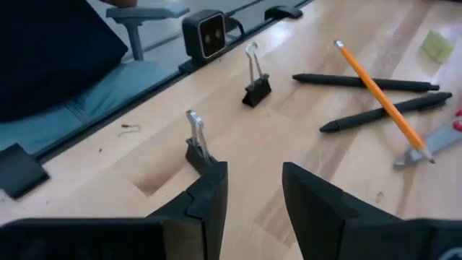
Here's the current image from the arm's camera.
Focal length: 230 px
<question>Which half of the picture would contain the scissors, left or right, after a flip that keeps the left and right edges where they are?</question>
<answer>right</answer>
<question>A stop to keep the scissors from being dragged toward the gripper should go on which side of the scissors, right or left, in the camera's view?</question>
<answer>left</answer>
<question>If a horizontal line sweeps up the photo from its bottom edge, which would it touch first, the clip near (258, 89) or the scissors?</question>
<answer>the scissors</answer>
